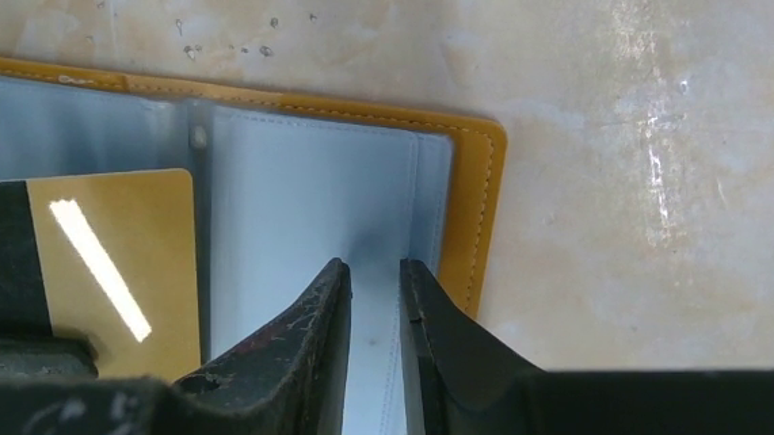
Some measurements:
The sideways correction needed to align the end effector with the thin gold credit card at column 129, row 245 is sixty-one millimetres to the left.
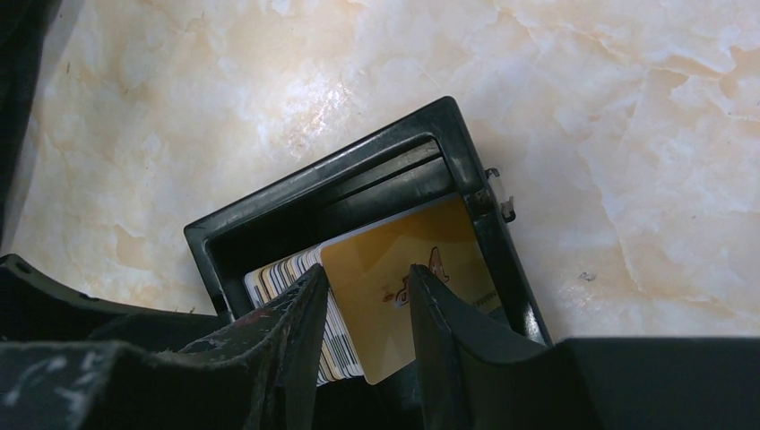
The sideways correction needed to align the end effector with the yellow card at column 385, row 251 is six millimetres to the right.
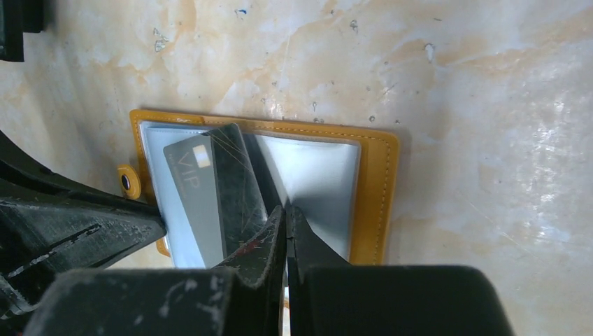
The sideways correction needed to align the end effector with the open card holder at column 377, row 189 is thirty-nine millimetres to the right.
